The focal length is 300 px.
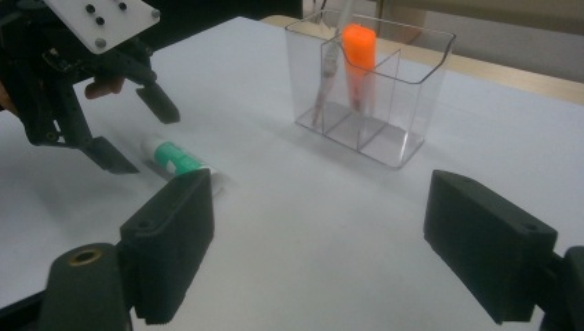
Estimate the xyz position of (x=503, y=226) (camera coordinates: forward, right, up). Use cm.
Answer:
(6.8, 4.9, -1.4)

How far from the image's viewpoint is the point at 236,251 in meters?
0.222

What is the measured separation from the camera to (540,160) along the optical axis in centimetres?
26.4

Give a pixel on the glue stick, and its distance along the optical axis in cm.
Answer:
(181, 160), 26.2 cm

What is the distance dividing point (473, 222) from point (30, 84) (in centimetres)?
25.4

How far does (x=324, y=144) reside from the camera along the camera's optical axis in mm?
302

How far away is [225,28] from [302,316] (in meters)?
0.529

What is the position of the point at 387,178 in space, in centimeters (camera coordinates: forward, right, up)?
(26.3, 8.4, -1.1)

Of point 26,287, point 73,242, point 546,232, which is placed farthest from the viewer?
point 73,242

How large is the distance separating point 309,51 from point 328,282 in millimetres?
184

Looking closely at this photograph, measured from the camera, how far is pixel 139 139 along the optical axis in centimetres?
33.0

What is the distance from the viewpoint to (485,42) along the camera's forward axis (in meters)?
1.958

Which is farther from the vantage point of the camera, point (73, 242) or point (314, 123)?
point (314, 123)

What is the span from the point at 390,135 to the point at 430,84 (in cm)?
4.9

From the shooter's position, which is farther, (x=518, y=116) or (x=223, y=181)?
(x=518, y=116)

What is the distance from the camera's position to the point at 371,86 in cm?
23.3

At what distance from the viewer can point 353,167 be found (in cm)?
27.6

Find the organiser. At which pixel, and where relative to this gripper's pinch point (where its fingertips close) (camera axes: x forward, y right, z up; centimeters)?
(395, 130), offset (13.0, 7.6, 3.5)

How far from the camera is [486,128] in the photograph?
301 millimetres
